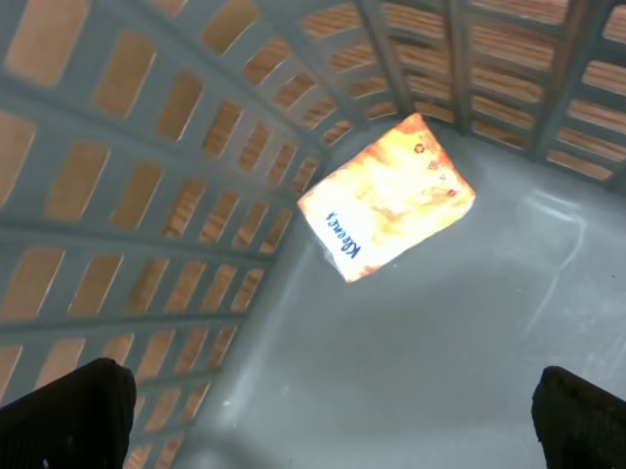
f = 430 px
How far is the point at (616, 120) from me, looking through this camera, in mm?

134 millimetres

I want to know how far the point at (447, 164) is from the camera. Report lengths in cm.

19.7 centimetres

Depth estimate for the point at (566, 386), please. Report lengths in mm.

82 millimetres

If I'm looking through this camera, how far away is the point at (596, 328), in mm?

190 millimetres

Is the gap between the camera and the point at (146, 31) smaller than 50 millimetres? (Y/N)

N

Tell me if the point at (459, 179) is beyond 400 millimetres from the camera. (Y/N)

N

